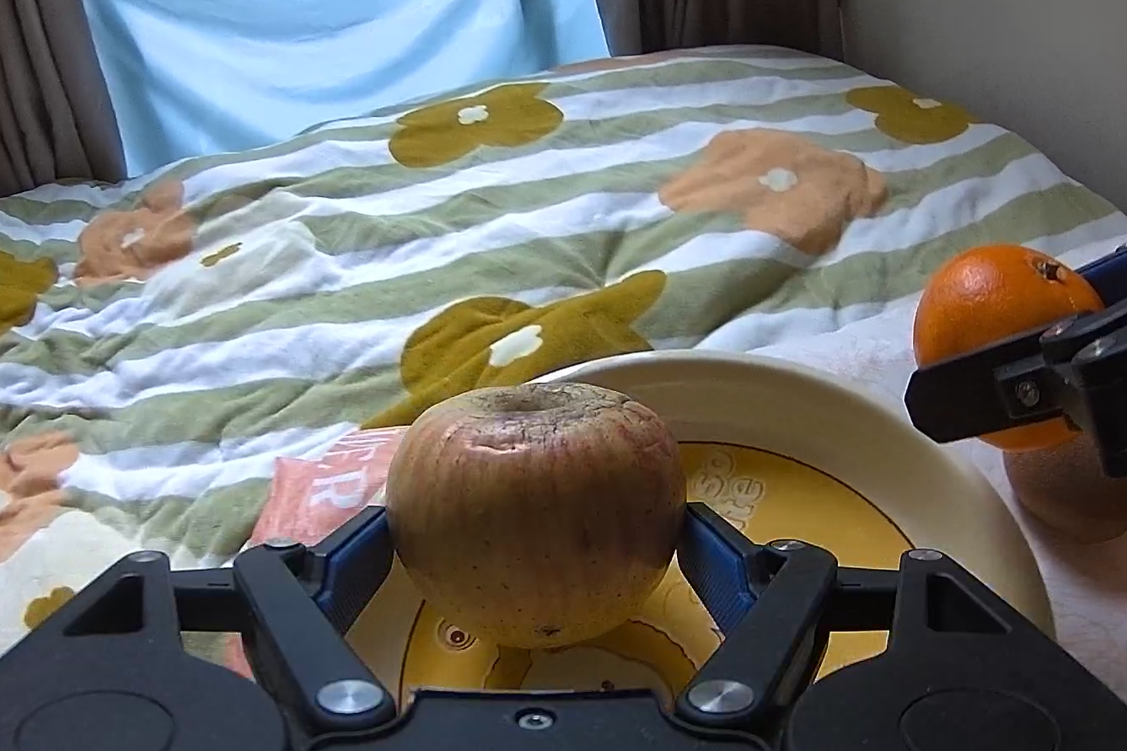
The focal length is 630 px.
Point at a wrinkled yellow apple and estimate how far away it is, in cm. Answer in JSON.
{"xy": [537, 504], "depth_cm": 11.6}
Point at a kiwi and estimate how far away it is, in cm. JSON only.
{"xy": [1061, 481], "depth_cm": 15.3}
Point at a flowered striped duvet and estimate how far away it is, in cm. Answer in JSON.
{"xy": [96, 367], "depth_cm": 65.2}
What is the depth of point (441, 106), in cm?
95.7
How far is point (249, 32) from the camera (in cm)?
110.0
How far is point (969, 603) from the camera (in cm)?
7.4
